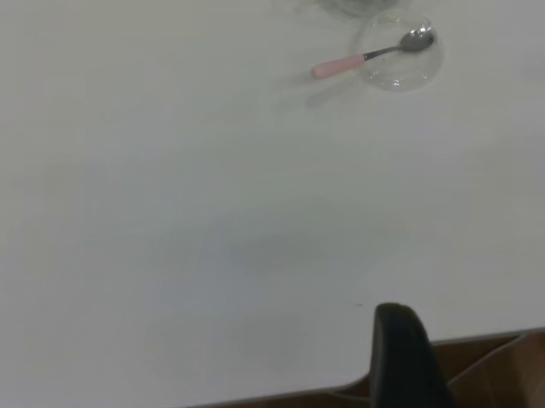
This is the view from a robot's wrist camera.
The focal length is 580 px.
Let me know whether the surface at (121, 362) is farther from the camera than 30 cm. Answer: yes
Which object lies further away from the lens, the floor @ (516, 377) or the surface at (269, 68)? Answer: the floor @ (516, 377)
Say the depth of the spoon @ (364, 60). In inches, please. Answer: around 22.7 in
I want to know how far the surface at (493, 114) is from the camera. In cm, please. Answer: around 54.6 cm
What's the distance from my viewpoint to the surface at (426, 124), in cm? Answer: around 54.4 cm
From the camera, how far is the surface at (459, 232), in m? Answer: around 0.497 m
